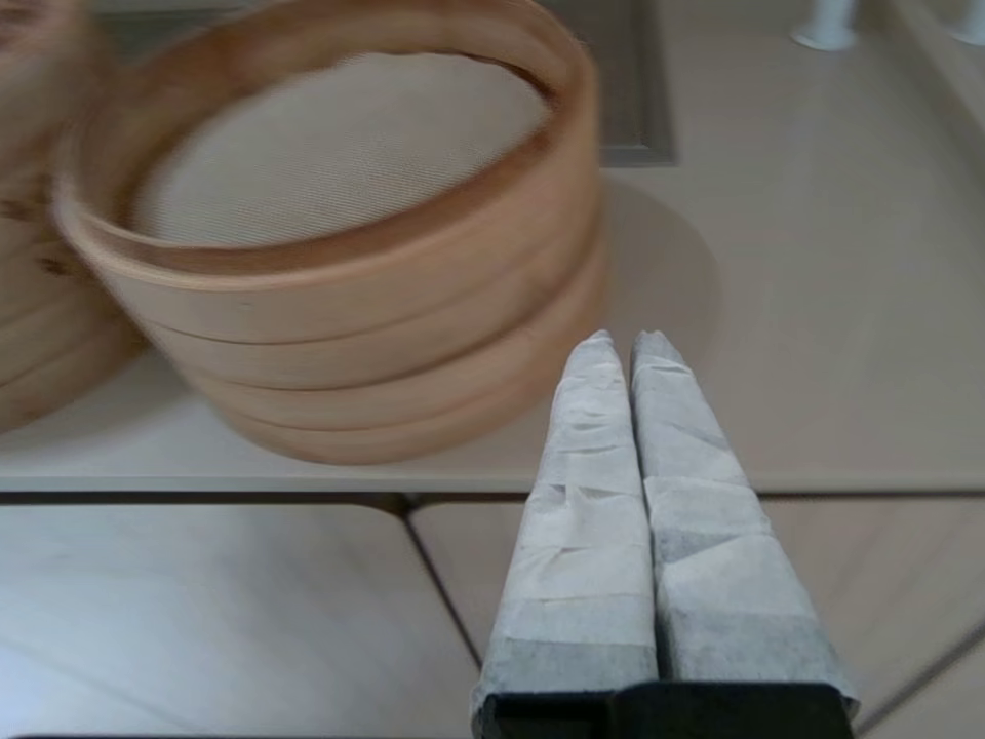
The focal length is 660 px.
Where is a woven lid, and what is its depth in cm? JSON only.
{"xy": [363, 137], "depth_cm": 38.5}
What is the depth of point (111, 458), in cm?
37.3
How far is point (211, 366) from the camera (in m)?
0.308
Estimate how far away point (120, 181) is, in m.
0.351
